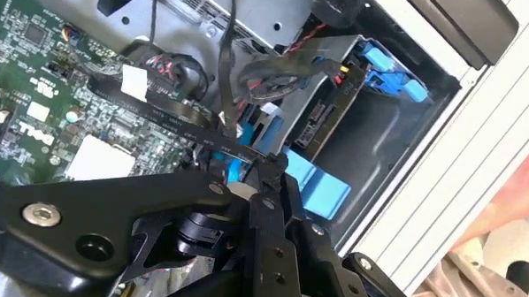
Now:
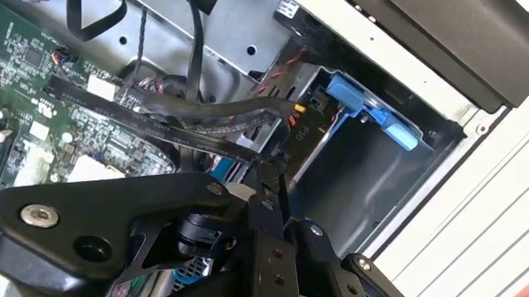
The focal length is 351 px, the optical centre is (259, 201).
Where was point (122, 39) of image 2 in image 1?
[124, 19]
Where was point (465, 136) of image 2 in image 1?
[461, 88]
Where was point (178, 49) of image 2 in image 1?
[179, 29]
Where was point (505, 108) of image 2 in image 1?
[486, 66]
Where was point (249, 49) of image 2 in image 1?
[276, 25]
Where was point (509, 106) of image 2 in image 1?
[488, 64]
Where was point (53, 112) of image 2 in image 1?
[54, 92]
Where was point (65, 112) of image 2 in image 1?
[68, 91]
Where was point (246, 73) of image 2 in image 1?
[272, 47]
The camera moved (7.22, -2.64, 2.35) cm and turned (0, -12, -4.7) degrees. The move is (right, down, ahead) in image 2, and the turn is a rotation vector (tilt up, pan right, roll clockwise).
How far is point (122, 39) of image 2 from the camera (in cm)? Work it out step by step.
Match in image 1: (124, 19)
Lens distortion: small
Without the rotation = (124, 19) rotated by (0, 12, 4.7) degrees = (217, 21)
Disparity in x = 217 - 122 = 95 px
Pixels from centre = 217 - 259 = -42 px
Depth = (focal length · move right - pixels from centre · move ahead) / disparity = (351 · 7.22 - (-42) · 2.35) / 95 = (2534.22 - (-98.7)) / 95 = 2632.92 / 95 = 27.7 cm
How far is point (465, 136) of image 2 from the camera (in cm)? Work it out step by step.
Match in image 1: (461, 88)
Lens distortion: small
Without the rotation = (461, 88) rotated by (0, 12, 4.7) degrees = (585, 92)
Disparity in x = 585 - 465 = 120 px
Pixels from centre = 585 - 259 = 326 px
Depth = (focal length · move right - pixels from centre · move ahead) / disparity = (351 · 7.22 - 326 · 2.35) / 120 = (2534.22 - 766.1) / 120 = 1768.12 / 120 = 14.7 cm
